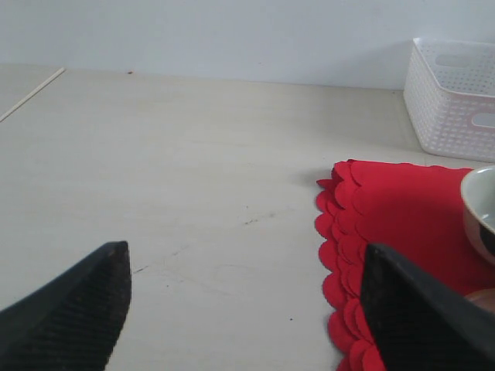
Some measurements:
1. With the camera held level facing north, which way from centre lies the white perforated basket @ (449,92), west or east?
east
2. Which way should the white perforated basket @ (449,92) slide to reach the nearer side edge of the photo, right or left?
right
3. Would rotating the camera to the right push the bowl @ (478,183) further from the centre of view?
no
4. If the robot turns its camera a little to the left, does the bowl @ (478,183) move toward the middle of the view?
no
